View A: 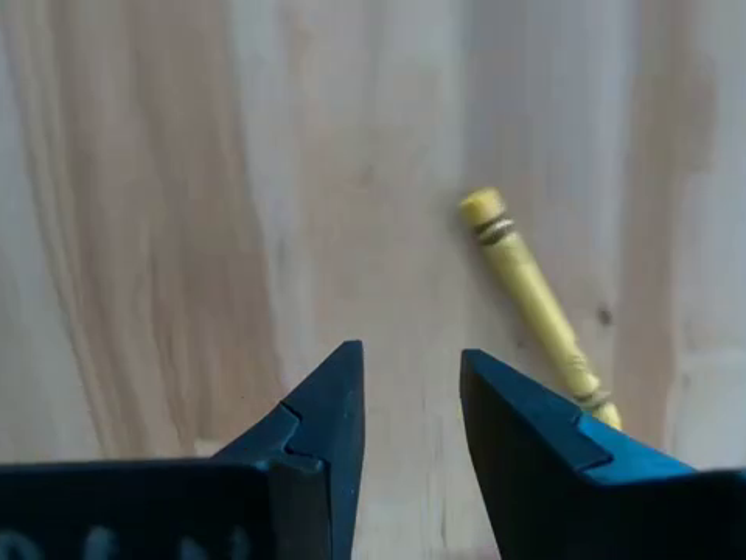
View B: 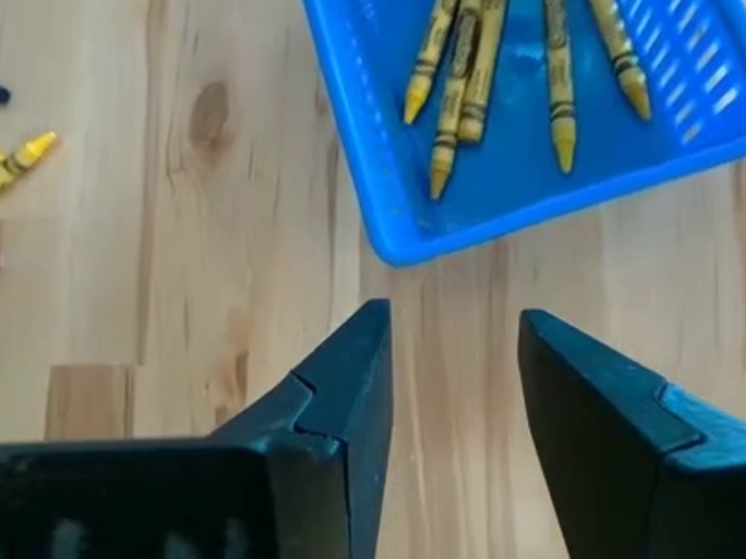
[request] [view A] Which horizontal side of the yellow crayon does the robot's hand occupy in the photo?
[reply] Left.
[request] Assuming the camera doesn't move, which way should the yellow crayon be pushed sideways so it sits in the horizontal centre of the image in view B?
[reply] Right.
